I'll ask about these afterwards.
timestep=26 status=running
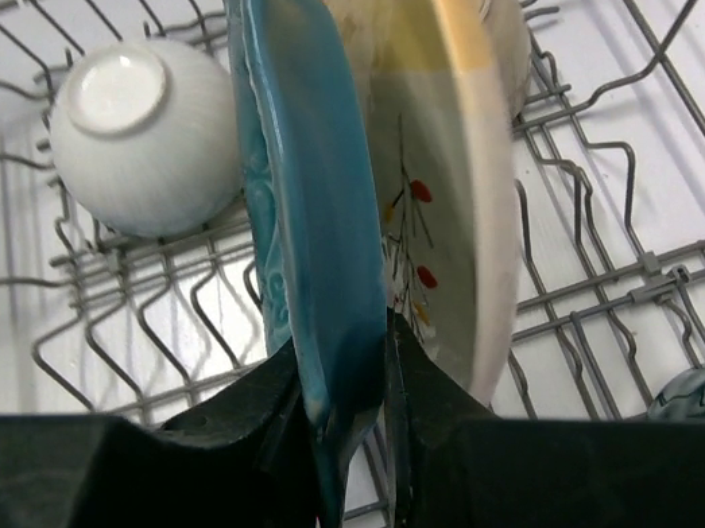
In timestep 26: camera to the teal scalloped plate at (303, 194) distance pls 9.4 centimetres
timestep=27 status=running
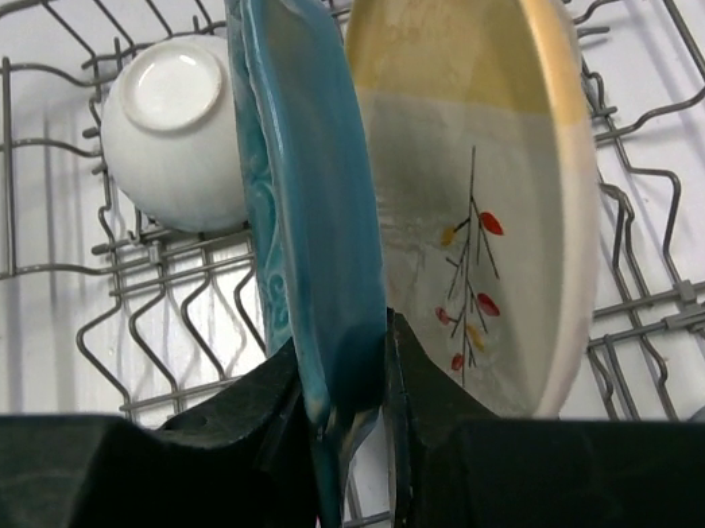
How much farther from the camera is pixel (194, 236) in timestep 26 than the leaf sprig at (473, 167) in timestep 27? 15.8 centimetres
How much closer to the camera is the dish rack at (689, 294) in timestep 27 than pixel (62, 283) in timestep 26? 5.5 centimetres
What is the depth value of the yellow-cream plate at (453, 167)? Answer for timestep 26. 13.6 centimetres
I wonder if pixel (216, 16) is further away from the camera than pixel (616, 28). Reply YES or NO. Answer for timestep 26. YES
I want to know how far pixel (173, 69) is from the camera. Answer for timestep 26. 28.3 centimetres
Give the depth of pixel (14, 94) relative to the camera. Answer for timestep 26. 38.9 centimetres
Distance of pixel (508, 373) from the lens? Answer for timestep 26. 27.5 centimetres
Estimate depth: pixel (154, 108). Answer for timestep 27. 27.8 centimetres
